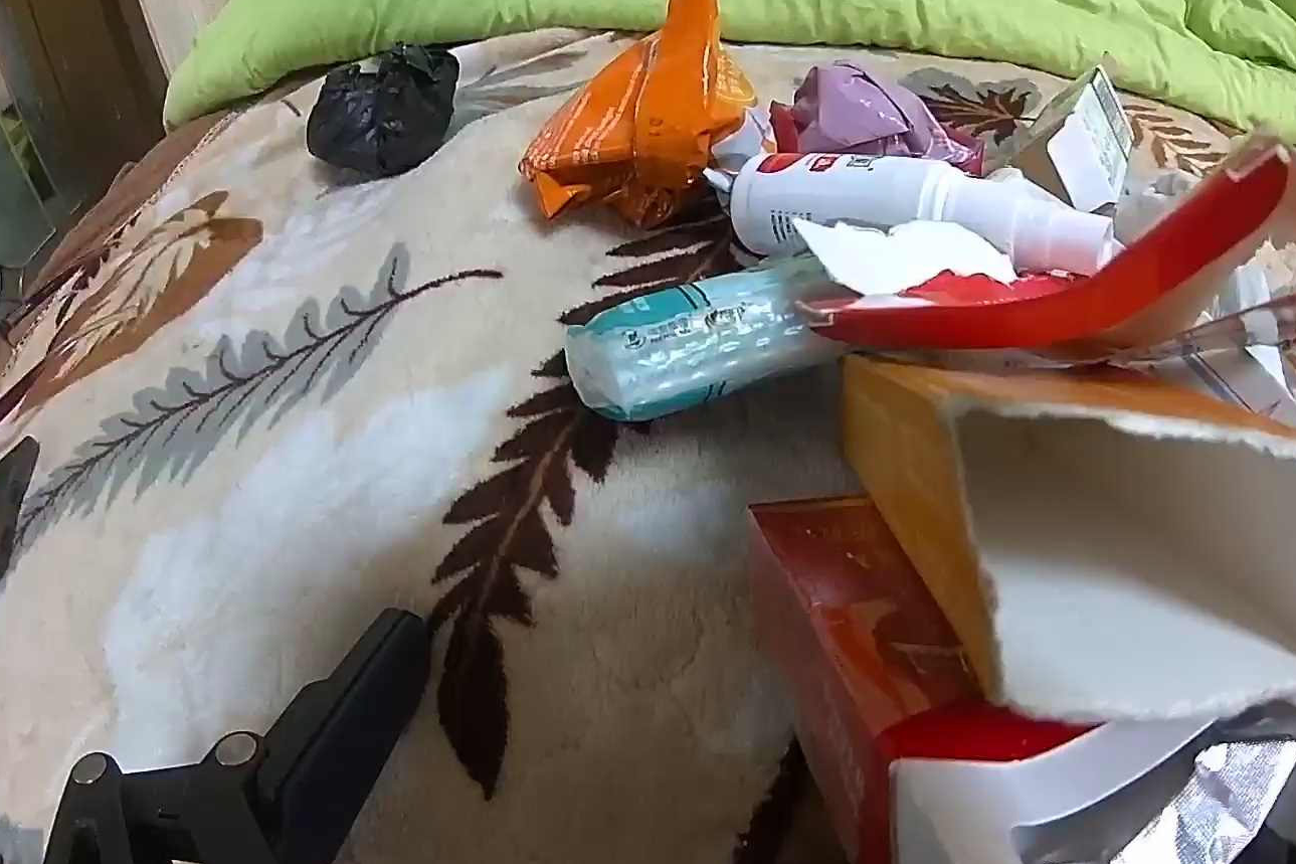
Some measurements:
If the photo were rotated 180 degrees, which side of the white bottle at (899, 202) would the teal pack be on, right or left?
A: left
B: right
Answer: B
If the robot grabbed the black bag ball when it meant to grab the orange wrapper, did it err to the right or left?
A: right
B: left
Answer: B
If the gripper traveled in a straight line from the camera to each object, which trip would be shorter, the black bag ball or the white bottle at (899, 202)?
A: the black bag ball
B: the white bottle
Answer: B
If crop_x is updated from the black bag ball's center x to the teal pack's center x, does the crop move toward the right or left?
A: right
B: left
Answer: A
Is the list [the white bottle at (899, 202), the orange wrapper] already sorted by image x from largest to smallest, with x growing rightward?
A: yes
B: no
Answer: A
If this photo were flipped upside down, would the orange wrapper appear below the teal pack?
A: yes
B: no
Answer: A
